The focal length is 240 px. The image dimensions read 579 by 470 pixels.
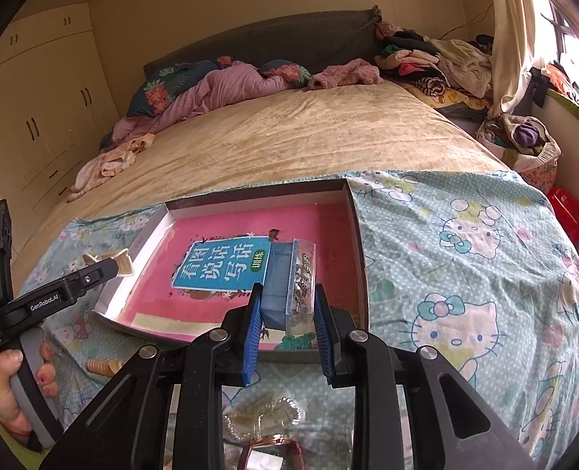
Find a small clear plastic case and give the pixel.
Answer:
[295, 273]

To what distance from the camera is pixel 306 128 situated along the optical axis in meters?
0.602

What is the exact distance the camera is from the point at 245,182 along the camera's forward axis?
0.419 meters

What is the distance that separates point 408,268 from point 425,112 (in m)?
0.669

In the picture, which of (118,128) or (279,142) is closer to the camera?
(279,142)

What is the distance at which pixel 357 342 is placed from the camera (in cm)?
6.9

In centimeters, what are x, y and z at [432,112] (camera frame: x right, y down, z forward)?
(48.9, -41.5, 60.4)

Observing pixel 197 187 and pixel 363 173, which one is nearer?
pixel 363 173

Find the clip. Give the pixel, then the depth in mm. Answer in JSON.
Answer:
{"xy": [124, 263], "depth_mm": 189}

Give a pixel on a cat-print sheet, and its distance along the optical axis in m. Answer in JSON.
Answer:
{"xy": [461, 269], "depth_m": 0.197}

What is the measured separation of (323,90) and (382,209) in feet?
3.376

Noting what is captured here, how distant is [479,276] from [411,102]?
2.663 ft

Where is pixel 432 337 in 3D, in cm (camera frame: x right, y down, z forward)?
(12.2, 8.8, 15.9)

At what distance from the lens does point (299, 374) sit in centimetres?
16.8

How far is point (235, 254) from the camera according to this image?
0.279 m

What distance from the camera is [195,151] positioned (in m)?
0.656

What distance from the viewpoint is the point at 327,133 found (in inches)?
21.91

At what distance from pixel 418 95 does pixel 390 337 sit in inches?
56.51

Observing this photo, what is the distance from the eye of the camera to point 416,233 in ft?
0.824

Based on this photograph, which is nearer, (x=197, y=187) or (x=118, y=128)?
(x=197, y=187)
